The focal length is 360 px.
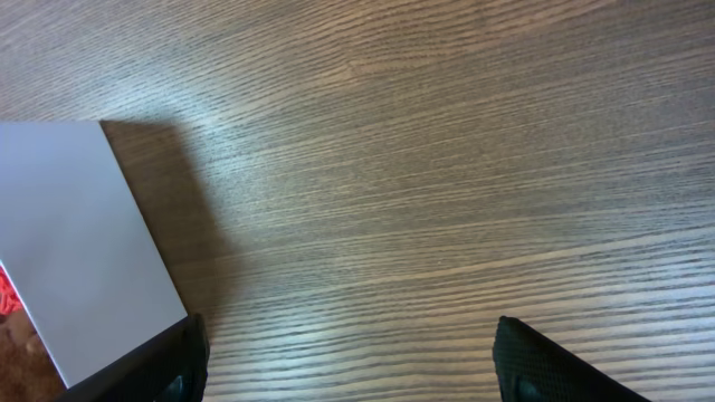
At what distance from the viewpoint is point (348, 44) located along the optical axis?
20.6 centimetres

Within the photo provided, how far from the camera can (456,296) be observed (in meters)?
0.225

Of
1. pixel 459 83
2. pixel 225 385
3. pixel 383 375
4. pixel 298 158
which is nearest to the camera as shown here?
pixel 459 83

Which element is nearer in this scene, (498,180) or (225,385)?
(498,180)

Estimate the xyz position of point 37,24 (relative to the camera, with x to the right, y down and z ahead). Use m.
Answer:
(-0.218, -0.121, 0.248)

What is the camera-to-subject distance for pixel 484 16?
0.189m

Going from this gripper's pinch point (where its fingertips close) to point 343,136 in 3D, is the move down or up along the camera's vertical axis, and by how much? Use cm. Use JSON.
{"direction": "up", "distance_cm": 7.3}

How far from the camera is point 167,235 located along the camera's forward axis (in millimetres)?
262

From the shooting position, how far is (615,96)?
0.184 m

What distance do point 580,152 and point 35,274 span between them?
11.44 inches

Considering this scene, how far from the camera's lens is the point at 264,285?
253 mm

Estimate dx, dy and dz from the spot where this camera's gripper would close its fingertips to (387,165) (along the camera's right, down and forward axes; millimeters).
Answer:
(20, -55, 122)

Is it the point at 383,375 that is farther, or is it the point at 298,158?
the point at 383,375

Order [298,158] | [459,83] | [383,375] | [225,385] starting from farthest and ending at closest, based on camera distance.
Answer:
[225,385]
[383,375]
[298,158]
[459,83]

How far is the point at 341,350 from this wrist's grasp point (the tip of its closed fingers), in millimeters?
171

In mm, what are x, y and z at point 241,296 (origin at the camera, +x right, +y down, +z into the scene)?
(-80, 69, 259)

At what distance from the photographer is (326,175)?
0.226m

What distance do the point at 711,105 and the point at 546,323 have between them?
140 mm

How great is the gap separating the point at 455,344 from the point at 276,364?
5.11 inches

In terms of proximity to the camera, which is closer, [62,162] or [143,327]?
[62,162]

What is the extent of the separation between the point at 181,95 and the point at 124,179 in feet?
0.242

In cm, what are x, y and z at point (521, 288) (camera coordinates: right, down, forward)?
(9.9, 5.3, 21.5)

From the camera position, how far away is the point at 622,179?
191 mm

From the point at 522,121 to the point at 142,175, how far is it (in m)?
0.250

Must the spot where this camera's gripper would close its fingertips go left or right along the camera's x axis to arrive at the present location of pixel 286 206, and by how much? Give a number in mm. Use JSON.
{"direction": "left", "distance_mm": 44}

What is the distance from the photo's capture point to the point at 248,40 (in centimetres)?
21.8

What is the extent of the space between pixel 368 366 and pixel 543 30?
0.230 metres
